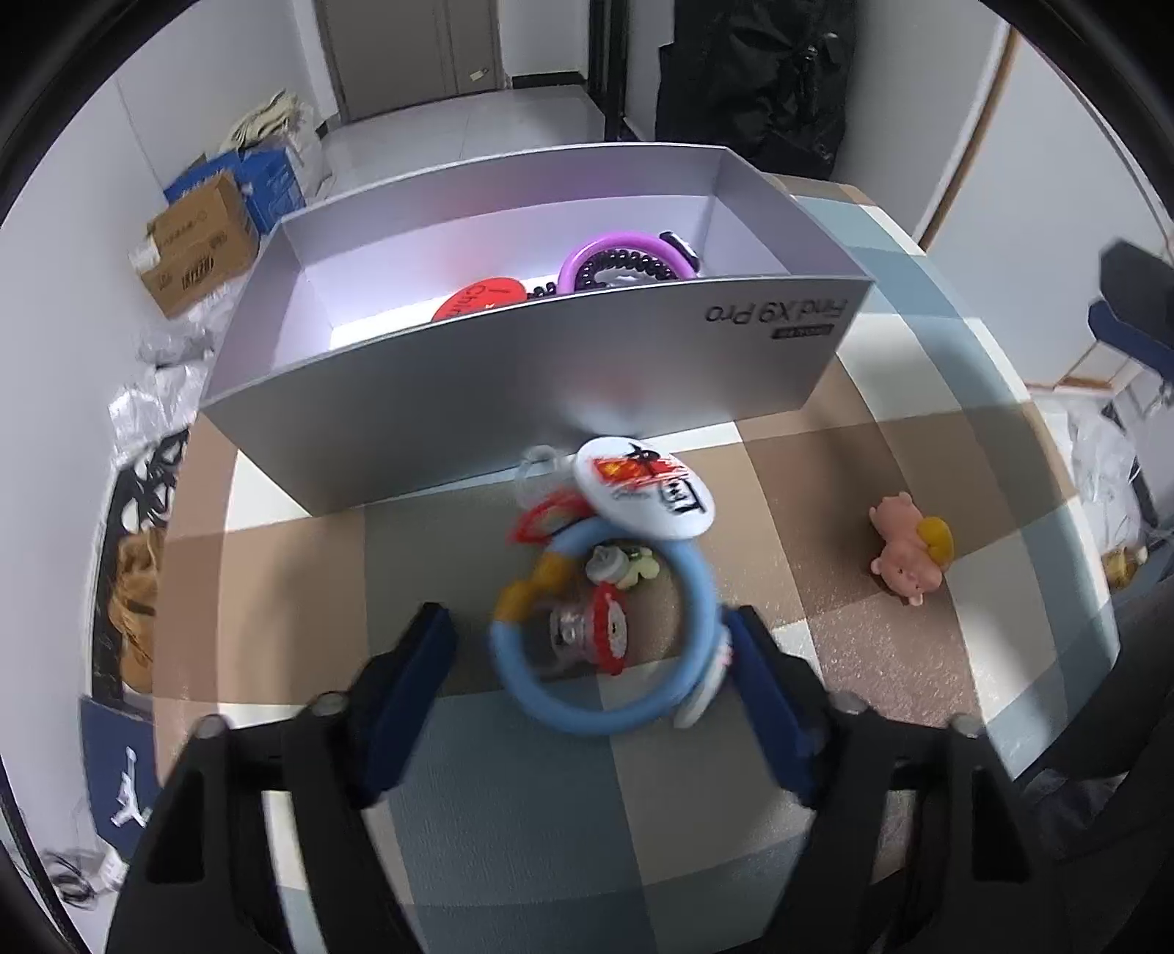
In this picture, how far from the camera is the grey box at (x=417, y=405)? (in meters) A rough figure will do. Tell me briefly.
Its depth is about 0.10 m.
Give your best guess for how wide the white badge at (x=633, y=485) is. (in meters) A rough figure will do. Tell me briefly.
I'd put it at 0.04 m.
